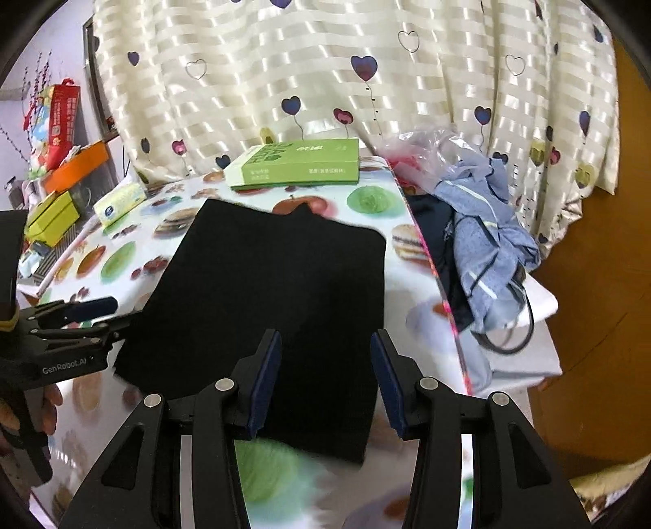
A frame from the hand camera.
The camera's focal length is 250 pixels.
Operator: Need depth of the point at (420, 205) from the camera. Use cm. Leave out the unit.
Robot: 42.3
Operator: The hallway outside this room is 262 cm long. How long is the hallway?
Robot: The hallway is 262 cm long.
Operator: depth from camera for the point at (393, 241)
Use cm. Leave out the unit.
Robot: 28.0
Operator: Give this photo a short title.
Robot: Black fabric on a patterned tabletop
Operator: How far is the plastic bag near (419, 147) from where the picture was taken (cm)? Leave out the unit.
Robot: 44.9
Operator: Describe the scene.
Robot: A black piece of fabric lies on a table covered with a food-patterned cloth, with black gripper jaws in the foreground. A green box sits behind the fabric, and a blue garment is bunched up on the right. A pale curtain with heart-shaped balloons hangs in the background.
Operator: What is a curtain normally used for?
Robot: It is used to cover a window and block light or give privacy.
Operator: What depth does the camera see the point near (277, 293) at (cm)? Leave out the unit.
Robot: 19.4
